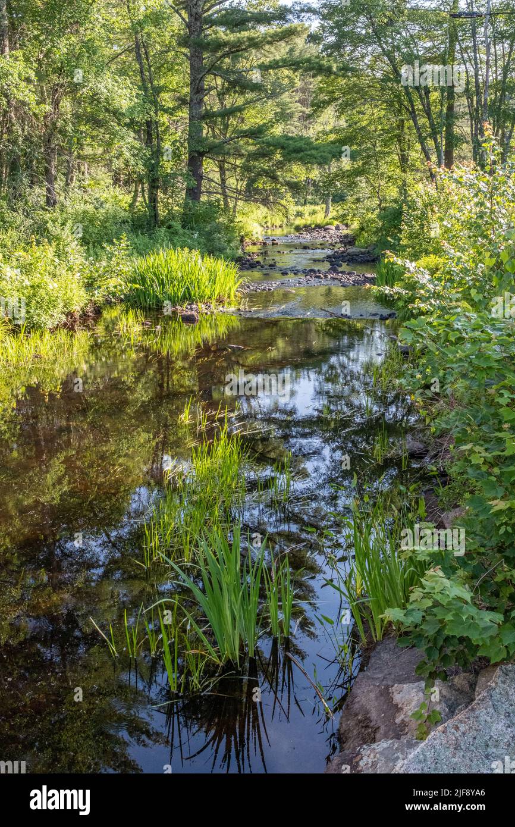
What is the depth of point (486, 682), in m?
2.504
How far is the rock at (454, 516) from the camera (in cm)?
426.2
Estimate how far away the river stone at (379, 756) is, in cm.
249.4
